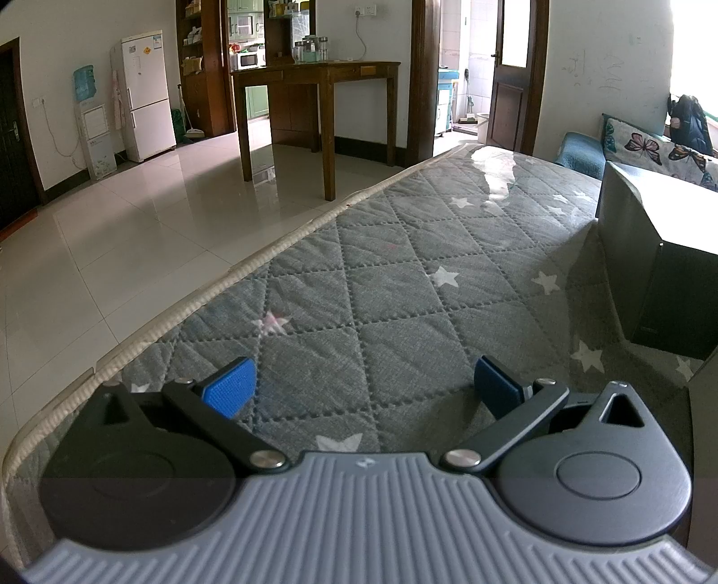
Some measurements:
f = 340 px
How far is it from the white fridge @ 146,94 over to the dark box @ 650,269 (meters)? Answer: Straight line: 3.98 meters.
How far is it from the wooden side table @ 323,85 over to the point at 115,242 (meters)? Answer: Straight line: 1.50 meters.
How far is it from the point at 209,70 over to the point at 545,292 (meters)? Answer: Straight line: 4.28 meters.
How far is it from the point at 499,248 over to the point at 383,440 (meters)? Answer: Straight line: 0.17 meters.
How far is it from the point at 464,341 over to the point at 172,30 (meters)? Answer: Straight line: 5.01 meters.
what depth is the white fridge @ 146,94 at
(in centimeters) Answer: Maybe 254 centimeters.
